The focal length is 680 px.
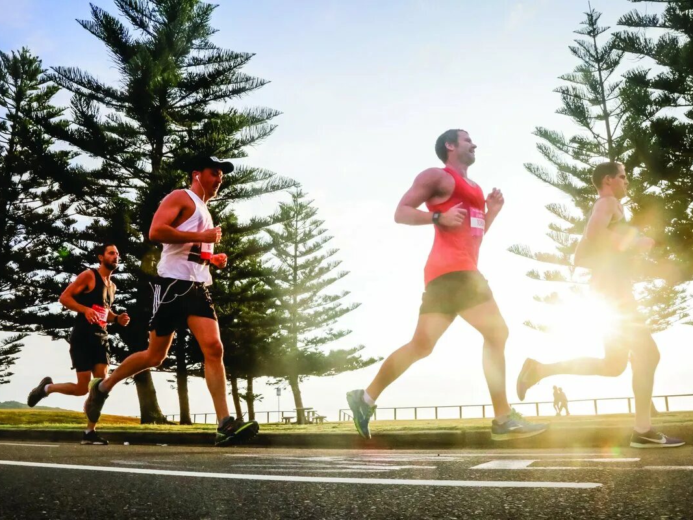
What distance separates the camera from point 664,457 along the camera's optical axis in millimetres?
3949

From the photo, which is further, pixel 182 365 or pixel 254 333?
pixel 254 333

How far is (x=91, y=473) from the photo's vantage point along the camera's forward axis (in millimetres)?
3216

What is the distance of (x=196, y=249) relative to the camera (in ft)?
15.1

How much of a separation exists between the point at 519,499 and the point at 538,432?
166cm

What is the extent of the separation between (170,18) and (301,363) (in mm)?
17936

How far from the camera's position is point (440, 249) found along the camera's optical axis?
13.0 ft

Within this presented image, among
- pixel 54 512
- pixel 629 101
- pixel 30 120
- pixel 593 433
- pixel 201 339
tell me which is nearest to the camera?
pixel 54 512

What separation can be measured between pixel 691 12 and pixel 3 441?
17.2 meters

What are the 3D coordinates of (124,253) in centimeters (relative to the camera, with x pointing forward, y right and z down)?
(1982, -646, -20)

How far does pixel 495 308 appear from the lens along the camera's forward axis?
3.93m

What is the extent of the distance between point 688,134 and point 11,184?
2138 centimetres

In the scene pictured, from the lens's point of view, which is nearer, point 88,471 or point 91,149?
point 88,471

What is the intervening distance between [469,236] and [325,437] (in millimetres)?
4220

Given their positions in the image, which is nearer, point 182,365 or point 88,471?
point 88,471

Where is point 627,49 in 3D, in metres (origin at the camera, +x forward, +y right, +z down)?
(17.45, 7.33, -5.49)

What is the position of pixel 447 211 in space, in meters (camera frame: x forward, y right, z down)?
(3.86, 0.58, -0.28)

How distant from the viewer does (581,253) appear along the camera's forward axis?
4.61 meters

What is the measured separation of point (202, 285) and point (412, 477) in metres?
2.20

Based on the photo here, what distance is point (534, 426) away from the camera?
3867 mm

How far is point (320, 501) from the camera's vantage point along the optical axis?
2.31 meters

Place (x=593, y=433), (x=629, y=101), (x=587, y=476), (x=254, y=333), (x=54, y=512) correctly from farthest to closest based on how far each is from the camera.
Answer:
(x=254, y=333)
(x=629, y=101)
(x=593, y=433)
(x=587, y=476)
(x=54, y=512)

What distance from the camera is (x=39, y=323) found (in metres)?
22.3
